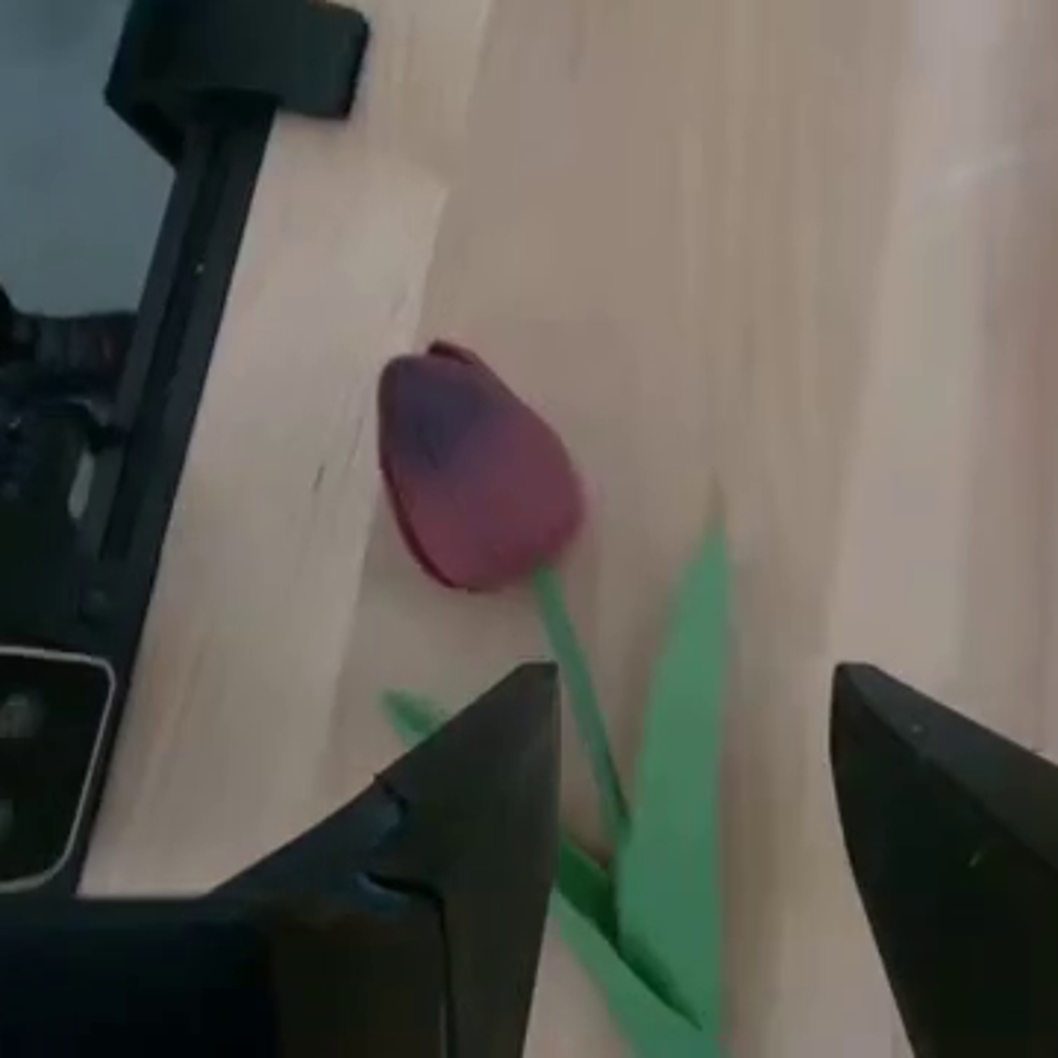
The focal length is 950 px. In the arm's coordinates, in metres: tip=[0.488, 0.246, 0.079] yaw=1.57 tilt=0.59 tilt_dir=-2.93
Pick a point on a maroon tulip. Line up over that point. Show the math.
Maroon tulip: at (477, 477)
Where the gripper would land: (721, 713)
Offset right in the picture ≈ -0.041 m
Offset up in the picture ≈ 0.040 m
Picture right, in the arm's axes = (cos(yaw), sin(yaw)) = (cos(1.57), sin(1.57)) = (0.001, 1.000)
Picture up, in the arm's axes = (-sin(yaw), cos(yaw)) = (-1.000, 0.001)
Move = offset right · picture right + offset up · picture up = -0.041 · (0.001, 1.000) + 0.040 · (-1.000, 0.001) = (-0.040, -0.041) m
Target = tip + move = (0.488, 0.246) + (-0.040, -0.041) = (0.448, 0.205) m
Length of the move = √((-0.040)² + (-0.041)²) = 0.057 m
Lined up before moving (within 0.02 m)? 0.057 ≥ 0.02, so no
